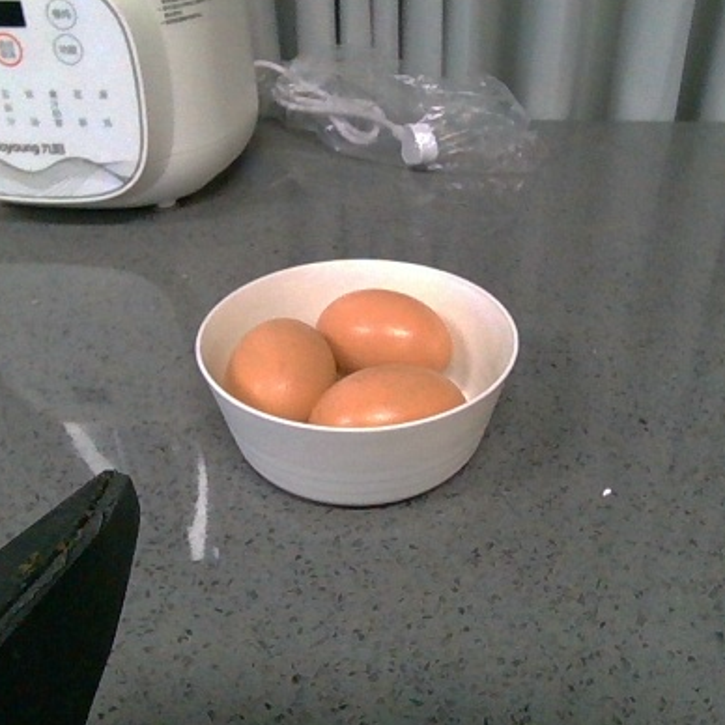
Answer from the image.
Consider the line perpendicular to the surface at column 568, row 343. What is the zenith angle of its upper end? around 0 deg
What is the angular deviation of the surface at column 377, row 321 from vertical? around 64 deg
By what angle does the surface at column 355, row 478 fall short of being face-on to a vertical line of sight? around 75 deg
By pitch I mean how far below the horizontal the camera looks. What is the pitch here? around 33 deg
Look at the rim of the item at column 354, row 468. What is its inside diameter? around 11.2 centimeters
